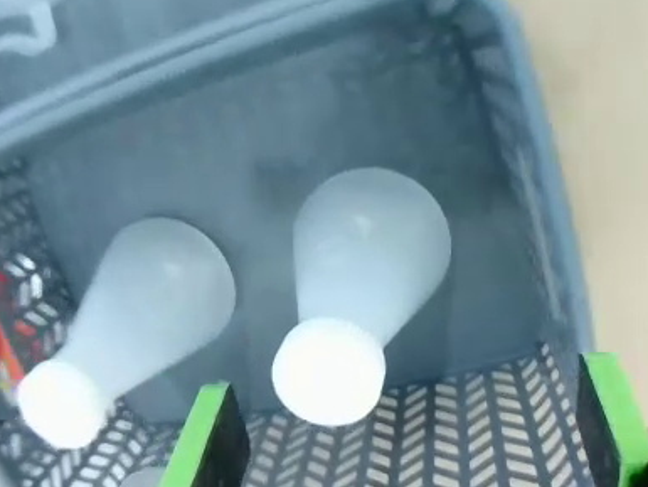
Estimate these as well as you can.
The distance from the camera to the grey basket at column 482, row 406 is 12 in.
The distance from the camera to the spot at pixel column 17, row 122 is 8 in.
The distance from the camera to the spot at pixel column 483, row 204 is 12 in.
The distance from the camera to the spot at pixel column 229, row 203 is 13 in.
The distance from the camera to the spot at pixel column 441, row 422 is 12 in.
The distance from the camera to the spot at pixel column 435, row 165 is 12 in.
